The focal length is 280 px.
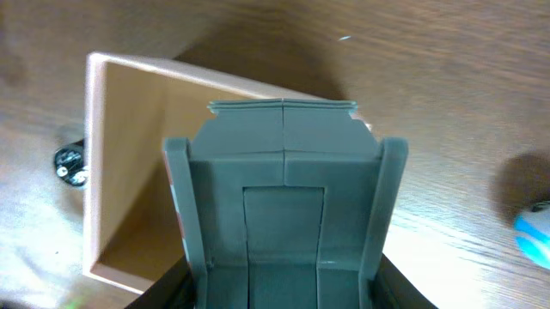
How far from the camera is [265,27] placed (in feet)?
0.848

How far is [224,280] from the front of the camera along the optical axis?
0.256ft

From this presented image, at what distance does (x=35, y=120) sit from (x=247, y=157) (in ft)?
1.257

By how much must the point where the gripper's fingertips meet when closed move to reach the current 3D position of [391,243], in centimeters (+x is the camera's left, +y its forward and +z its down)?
(-12.7, 20.1, 6.1)

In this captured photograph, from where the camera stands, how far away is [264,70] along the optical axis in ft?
0.884

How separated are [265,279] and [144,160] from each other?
250 millimetres

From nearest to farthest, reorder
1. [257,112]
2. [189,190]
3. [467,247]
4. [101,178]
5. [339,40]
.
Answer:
[189,190] → [257,112] → [101,178] → [339,40] → [467,247]

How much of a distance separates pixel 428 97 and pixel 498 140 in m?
0.075

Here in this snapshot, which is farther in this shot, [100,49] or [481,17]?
[100,49]

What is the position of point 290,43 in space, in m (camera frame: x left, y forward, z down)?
(-0.016, 0.259, -0.103)

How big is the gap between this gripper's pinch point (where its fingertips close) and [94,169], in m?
0.186

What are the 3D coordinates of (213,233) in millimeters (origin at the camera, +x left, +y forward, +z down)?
(16, 74, 21)

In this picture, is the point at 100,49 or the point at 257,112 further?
the point at 100,49

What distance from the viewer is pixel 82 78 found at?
0.304 metres

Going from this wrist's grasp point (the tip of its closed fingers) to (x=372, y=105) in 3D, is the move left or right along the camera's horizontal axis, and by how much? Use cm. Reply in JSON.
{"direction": "right", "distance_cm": 9.4}

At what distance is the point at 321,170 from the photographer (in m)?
0.065

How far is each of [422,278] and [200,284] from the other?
305 millimetres

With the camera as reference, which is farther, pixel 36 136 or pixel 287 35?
pixel 36 136

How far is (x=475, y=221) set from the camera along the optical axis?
0.274 m

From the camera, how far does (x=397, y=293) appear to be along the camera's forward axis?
2.37 inches

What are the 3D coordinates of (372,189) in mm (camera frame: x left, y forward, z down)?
(-24, 67, 9)

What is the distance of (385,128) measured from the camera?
265 mm

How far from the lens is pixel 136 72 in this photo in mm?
231

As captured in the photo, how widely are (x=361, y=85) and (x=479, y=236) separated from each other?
0.194m

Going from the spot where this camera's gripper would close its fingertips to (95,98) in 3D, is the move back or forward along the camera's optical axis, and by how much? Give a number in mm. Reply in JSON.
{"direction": "forward", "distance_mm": 102}

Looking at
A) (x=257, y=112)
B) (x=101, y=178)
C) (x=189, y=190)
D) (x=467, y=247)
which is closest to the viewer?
(x=189, y=190)
